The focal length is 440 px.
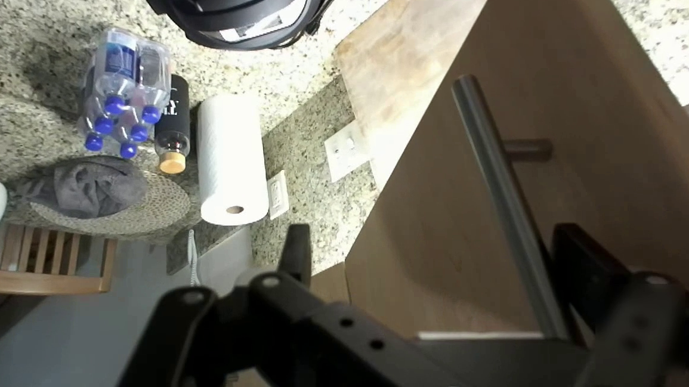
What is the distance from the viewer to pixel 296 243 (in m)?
0.138

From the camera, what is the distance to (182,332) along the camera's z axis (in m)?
0.094

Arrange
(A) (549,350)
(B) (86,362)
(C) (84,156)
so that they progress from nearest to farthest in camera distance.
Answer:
1. (A) (549,350)
2. (C) (84,156)
3. (B) (86,362)

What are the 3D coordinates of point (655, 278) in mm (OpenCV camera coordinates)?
(83, 23, 115)

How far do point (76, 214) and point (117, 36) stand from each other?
508 millimetres

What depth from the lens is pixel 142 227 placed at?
136.8cm

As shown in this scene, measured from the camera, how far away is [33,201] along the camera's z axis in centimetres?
109.4

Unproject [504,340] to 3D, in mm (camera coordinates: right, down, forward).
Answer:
(35, 32, 95)

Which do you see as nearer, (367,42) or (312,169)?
(367,42)

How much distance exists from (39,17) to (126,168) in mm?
351

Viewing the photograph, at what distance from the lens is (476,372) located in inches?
3.34

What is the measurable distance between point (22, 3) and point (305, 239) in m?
0.918

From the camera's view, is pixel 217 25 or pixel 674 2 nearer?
pixel 217 25

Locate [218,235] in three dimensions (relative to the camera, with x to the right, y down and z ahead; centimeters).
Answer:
(-38.9, 13.1, 135.0)

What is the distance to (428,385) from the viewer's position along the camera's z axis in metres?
0.072

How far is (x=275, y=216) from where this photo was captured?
1161 millimetres

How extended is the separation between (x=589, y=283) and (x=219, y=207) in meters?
0.942

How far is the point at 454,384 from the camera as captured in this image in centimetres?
7.2

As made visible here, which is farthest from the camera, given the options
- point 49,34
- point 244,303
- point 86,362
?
point 86,362

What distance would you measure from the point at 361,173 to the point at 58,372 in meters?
1.936

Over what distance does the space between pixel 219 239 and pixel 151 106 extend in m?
0.572

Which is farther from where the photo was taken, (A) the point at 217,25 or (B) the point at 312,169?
(B) the point at 312,169

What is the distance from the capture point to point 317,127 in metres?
1.113
